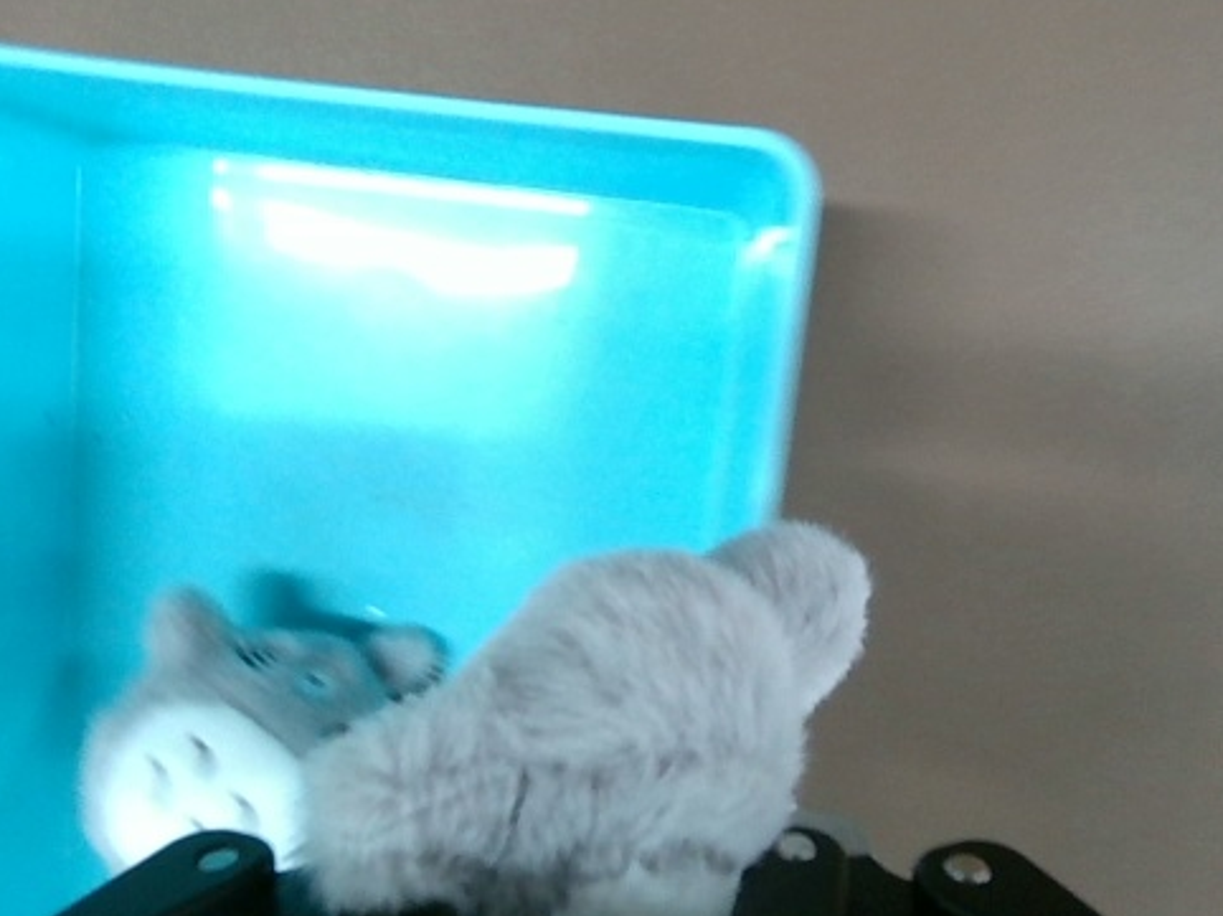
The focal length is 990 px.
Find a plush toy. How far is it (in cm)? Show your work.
Position in the image: (582, 792)
Edge pixels: (439, 686), (772, 842)
Size in the image = √((772 - 439)² + (842 - 686)²) = 368 px
Physical size ≈ 4.3 cm
Depth = focal length · physical size / size in the image = 990 · 4.3 / 368 = 11.6 cm
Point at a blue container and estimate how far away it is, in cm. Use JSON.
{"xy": [209, 328], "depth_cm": 32.4}
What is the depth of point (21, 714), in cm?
32.5
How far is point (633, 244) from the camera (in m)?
0.32
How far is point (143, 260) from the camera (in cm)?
32.2
